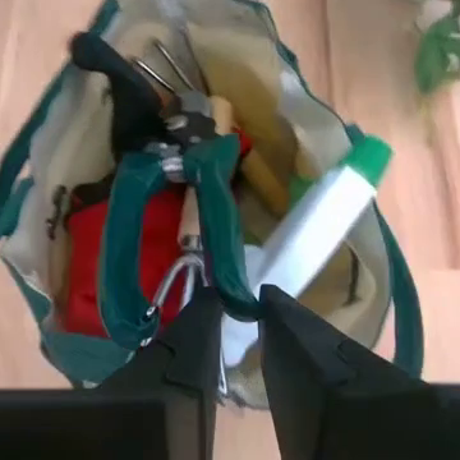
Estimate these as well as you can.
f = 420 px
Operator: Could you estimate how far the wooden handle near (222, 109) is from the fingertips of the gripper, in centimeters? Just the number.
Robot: 10
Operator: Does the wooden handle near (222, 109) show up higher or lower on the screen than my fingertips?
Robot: higher
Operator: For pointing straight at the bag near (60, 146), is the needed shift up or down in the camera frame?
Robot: up
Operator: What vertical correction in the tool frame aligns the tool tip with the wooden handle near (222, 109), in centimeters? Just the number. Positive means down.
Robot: -4
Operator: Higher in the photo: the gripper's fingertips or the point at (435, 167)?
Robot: the point at (435, 167)
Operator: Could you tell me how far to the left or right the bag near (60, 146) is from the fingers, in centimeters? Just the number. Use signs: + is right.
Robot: -7
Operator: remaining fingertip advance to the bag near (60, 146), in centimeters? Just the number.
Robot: 8
